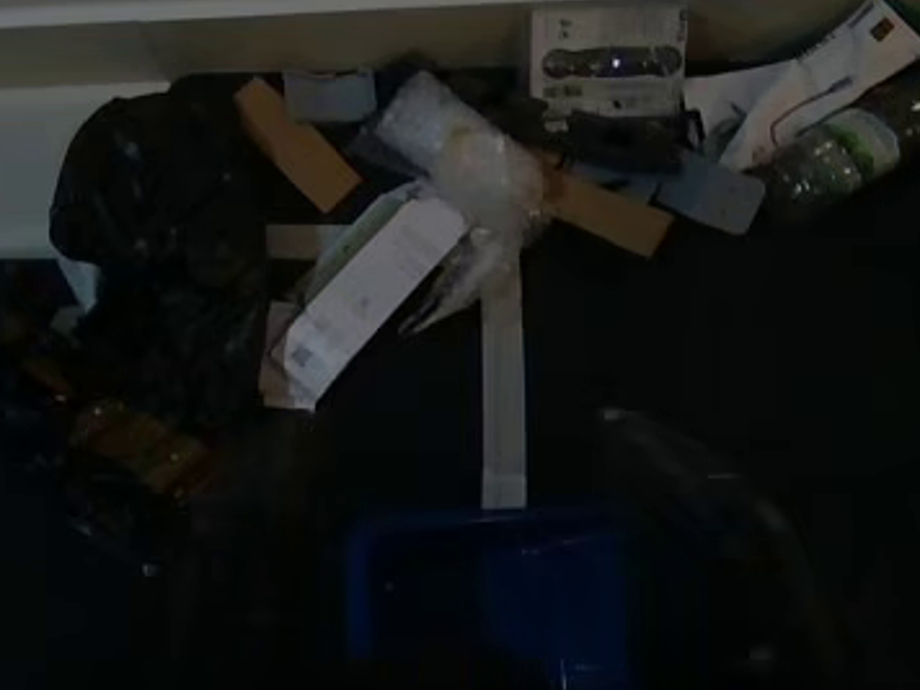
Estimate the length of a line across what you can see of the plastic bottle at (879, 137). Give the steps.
True size ≈ 5.3 cm
Edge pixels: (856, 102), (897, 165)
Size in pixels = √((897 − 856)² + (165 − 102)²) = 75 px
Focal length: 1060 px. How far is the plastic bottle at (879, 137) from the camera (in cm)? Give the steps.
Depth = focal length × true size / size in pixels = 1060 × 5.3 / 75 = 74.9 cm
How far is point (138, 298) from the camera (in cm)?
74.1
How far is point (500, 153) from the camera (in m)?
0.75
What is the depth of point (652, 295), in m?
0.76
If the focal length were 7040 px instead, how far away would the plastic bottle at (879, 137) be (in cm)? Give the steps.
Depth = focal length × true size / size in pixels = 7040 × 5.3 / 75 = 497.5 cm
